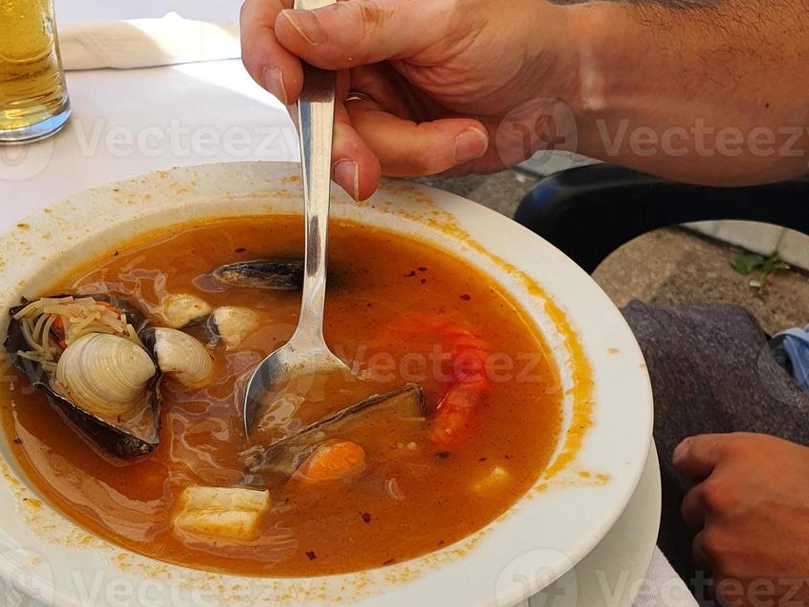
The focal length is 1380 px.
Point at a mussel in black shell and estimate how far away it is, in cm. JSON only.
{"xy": [92, 366], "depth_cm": 44.8}
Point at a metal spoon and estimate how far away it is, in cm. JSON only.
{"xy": [315, 194], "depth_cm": 50.9}
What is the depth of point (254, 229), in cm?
54.1
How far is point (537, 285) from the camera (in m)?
0.50
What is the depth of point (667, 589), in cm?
43.1
